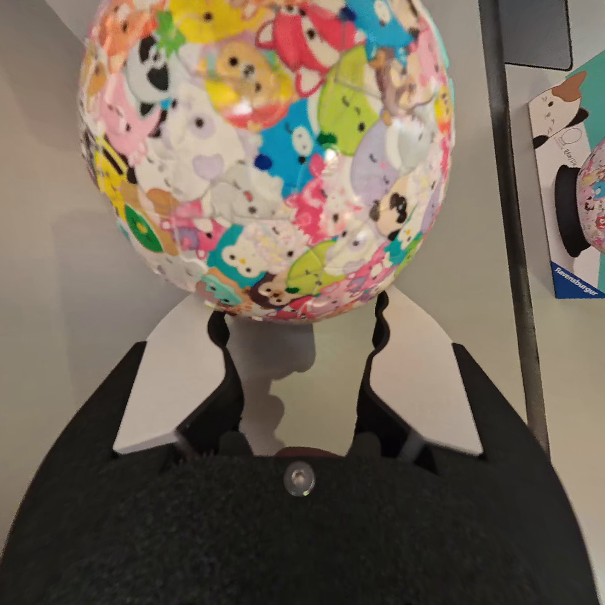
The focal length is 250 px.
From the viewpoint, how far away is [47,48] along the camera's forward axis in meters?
0.145

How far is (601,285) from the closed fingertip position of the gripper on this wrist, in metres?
0.269

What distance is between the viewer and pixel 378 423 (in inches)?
2.77

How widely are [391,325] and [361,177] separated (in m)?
0.056

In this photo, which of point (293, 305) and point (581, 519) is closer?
point (293, 305)

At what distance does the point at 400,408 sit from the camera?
6.6 cm

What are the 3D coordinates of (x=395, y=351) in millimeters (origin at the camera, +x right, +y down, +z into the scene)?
(31, 16, 83)

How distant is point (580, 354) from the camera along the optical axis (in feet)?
0.854

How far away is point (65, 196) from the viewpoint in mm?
147

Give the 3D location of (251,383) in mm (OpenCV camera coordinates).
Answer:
(-35, 56, 175)

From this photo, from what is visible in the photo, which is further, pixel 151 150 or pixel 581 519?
pixel 581 519

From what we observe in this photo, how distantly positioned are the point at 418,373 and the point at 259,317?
0.173 feet

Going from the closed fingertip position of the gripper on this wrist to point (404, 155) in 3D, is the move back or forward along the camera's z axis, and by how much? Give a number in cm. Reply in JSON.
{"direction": "back", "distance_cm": 8.4}

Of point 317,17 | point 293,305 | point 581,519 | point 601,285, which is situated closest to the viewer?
point 317,17

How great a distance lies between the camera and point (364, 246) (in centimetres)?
6.6

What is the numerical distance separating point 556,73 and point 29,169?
17.59 inches

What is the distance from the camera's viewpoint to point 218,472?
0.162 feet

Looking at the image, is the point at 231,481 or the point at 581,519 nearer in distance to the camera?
the point at 231,481

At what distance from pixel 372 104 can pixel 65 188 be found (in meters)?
0.181

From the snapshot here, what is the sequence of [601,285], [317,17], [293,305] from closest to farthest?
[317,17]
[293,305]
[601,285]

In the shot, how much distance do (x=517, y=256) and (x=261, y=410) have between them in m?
0.268

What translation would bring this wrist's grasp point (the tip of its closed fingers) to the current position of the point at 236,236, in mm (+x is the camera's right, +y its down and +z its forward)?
(-15, -5, -84)

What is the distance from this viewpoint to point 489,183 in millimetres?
230

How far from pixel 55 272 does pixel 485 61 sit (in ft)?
1.231

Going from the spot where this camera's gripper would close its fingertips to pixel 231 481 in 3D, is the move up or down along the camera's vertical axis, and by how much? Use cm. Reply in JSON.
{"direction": "down", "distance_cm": 4.4}

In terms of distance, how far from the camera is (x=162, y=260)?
0.071 meters

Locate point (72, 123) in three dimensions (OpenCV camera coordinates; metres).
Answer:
(-0.134, -0.105, 0.148)
